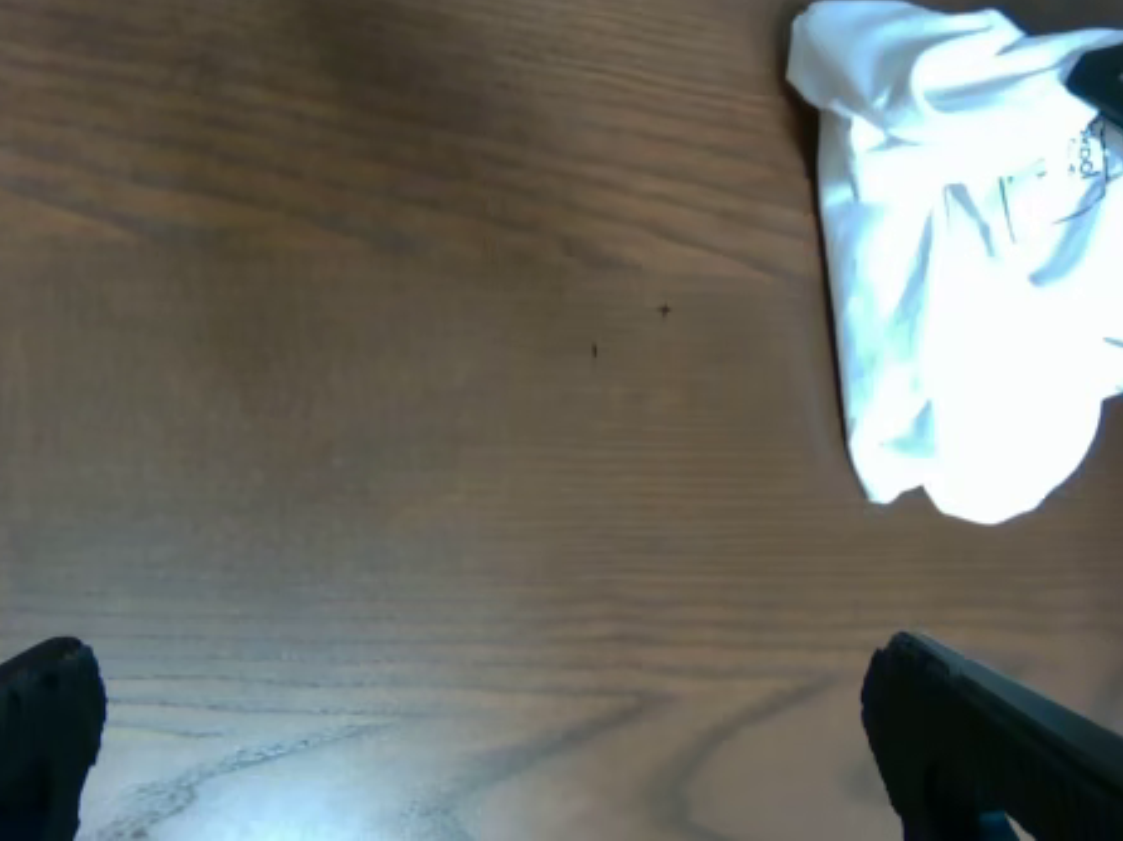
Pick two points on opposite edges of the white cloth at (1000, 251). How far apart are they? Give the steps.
Actual span: about 21.9 cm
Edges: (962, 17), (1040, 499)
Span in the image = sqrt((1040 - 962)^2 + (499 - 17)^2) = 488 px
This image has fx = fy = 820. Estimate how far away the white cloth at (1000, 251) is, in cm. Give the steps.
Depth = focal length * actual span / span in the image = 820 * 21.9 / 488 = 36.8 cm
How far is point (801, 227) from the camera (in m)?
0.38
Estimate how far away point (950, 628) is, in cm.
38.0
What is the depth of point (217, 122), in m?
0.31
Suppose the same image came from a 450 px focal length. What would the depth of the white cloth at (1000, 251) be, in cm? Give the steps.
Depth = focal length * actual span / span in the image = 450 * 21.9 / 488 = 20.2 cm
